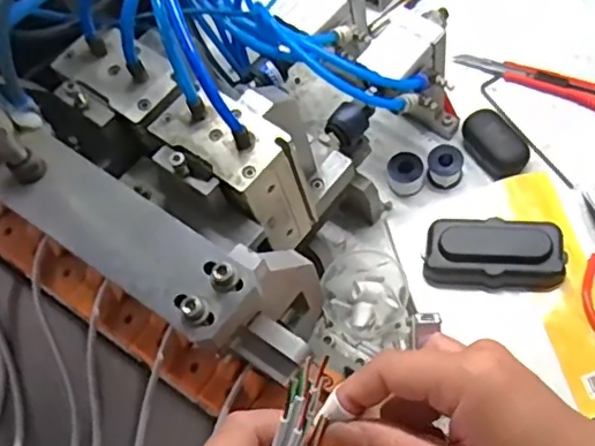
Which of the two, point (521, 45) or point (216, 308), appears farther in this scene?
point (521, 45)

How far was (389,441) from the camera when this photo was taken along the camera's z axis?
10.60 inches

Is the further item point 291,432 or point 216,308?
point 216,308

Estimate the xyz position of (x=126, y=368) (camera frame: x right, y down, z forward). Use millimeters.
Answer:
(-96, 86, 395)

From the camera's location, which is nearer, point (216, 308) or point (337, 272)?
point (216, 308)

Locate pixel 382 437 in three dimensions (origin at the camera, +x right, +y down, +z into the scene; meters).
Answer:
(0.037, 0.092, 0.272)

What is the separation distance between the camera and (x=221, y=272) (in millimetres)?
303

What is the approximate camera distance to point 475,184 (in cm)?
53.9

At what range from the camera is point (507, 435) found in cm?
24.5

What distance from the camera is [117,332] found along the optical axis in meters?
0.396

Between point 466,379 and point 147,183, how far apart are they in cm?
22.5

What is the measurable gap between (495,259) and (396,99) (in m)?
0.138

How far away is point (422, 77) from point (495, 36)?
17.3 cm

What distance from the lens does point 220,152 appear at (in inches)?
14.42

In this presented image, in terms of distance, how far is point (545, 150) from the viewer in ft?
1.765

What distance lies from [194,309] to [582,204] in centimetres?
35.4

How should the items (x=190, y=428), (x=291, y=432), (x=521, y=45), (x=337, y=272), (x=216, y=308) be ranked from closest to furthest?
(x=291, y=432) < (x=216, y=308) < (x=190, y=428) < (x=337, y=272) < (x=521, y=45)

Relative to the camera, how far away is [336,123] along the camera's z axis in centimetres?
47.8

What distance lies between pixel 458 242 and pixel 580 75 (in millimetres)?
221

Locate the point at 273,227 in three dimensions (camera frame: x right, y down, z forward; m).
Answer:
(-0.012, 0.004, 0.398)

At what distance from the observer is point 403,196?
21.60 inches

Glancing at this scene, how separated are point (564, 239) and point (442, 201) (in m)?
0.104

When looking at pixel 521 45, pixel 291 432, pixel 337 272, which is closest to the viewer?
pixel 291 432
